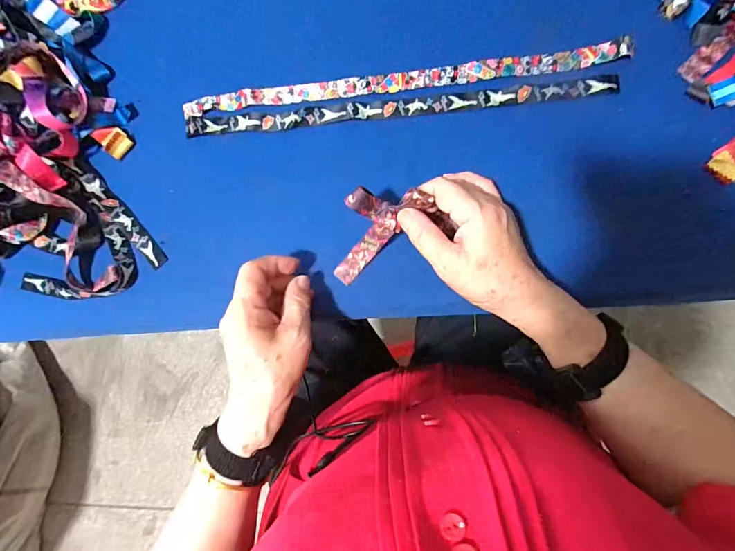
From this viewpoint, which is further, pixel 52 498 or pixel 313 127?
pixel 52 498

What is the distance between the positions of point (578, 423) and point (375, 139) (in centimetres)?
33.3

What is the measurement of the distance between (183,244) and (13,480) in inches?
43.35

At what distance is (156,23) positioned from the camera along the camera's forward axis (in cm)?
44.5

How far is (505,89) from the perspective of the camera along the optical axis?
0.379 meters

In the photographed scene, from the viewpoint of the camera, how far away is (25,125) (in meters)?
0.398

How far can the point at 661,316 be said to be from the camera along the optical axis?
101.6 centimetres

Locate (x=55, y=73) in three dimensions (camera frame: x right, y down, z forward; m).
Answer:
(-0.341, -0.221, 0.422)

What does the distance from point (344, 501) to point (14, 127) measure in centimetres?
48.4

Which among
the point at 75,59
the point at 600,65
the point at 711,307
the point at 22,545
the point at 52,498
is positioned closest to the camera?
the point at 600,65

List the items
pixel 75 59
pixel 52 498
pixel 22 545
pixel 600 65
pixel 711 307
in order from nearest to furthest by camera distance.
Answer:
pixel 600 65
pixel 75 59
pixel 711 307
pixel 22 545
pixel 52 498

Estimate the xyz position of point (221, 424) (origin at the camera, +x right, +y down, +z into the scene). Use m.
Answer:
(-0.121, 0.124, 0.321)

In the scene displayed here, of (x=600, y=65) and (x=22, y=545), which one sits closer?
(x=600, y=65)

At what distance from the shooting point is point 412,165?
393mm

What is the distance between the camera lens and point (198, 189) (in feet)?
1.373

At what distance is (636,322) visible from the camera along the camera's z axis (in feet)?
3.373

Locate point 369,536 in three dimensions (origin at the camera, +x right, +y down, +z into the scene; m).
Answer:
(0.001, 0.129, 0.192)

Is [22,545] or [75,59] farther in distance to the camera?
[22,545]

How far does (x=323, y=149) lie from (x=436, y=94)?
0.126 metres

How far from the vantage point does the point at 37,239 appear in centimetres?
42.2

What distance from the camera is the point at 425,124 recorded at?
1.274 feet

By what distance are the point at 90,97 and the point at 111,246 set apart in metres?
0.167

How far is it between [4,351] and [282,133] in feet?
4.183
